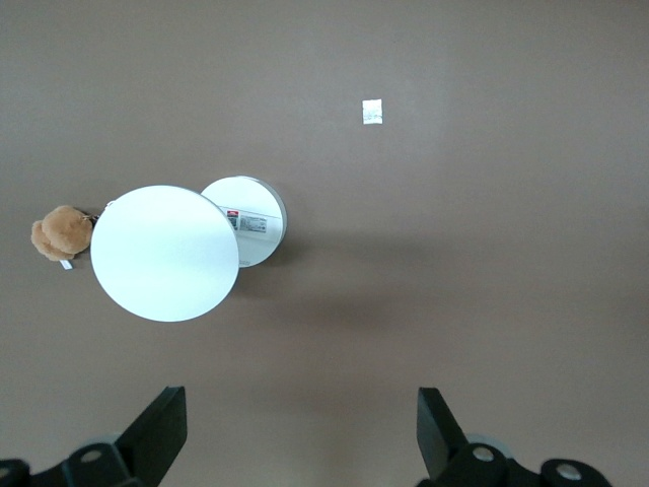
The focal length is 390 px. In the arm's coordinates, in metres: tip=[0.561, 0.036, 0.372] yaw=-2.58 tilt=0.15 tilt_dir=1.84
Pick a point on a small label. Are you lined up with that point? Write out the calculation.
Small label: pixel (372, 112)
Spot straight below the gripper: (331, 230)
Error right in the image ≈ 0.055 m
Error up in the image ≈ 0.152 m
Image right, in the arm's axes = (cos(yaw), sin(yaw)) = (cos(-2.58), sin(-2.58)) = (-0.846, -0.533)
Image up, in the arm's axes = (-sin(yaw), cos(yaw)) = (0.533, -0.846)
Move = error right × image right + error up × image up = 0.055 × (-0.846, -0.533) + 0.152 × (0.533, -0.846) = (0.034, -0.158) m
Target = tip + move = (0.561, 0.036) + (0.034, -0.158) = (0.595, -0.122) m
Distance to move = √(0.034² + (-0.158)²) = 0.162 m
Lined up (within 0.02 m)? 0.162 ≥ 0.02, so no
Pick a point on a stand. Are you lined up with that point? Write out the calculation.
Stand: pixel (166, 252)
Spot straight below the gripper: (331, 230)
Error right in the image ≈ -0.127 m
Error up in the image ≈ 0.025 m (as if seen from straight overhead; perspective puts the point's pixel below the landing spot)
Image right, in the arm's axes = (cos(yaw), sin(yaw)) = (cos(-2.58), sin(-2.58)) = (-0.846, -0.533)
Image up, in the arm's axes = (-sin(yaw), cos(yaw)) = (0.533, -0.846)
Move = error right × image right + error up × image up = -0.127 × (-0.846, -0.533) + 0.025 × (0.533, -0.846) = (0.121, 0.047) m
Target = tip + move = (0.561, 0.036) + (0.121, 0.047) = (0.682, 0.083) m
Distance to move = √(0.121² + 0.047²) = 0.130 m
Lined up (within 0.02 m)? 0.130 ≥ 0.02, so no
